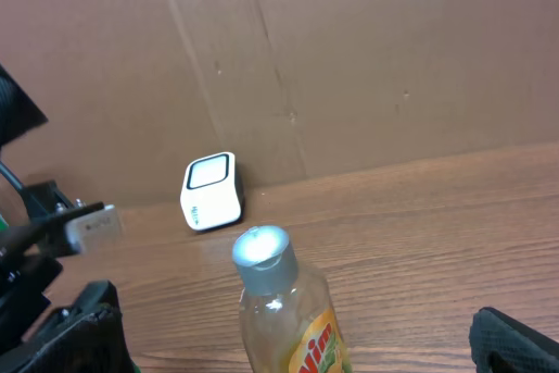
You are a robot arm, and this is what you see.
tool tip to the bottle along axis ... 7 cm
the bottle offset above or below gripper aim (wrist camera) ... 7 cm down
